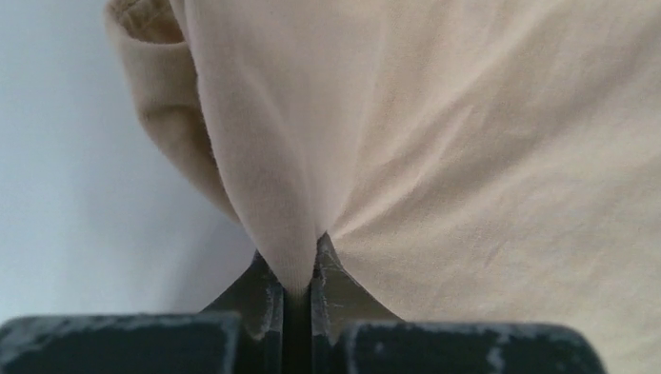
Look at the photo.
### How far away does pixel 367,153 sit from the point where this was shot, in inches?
6.0 inches.

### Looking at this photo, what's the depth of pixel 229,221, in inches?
6.2 inches.

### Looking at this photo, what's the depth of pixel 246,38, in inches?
4.5 inches.

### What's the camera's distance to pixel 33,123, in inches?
5.3 inches.

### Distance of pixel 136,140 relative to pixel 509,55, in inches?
5.4 inches.

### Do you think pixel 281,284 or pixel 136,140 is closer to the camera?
Pixel 281,284.

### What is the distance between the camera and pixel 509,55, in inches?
6.0 inches.

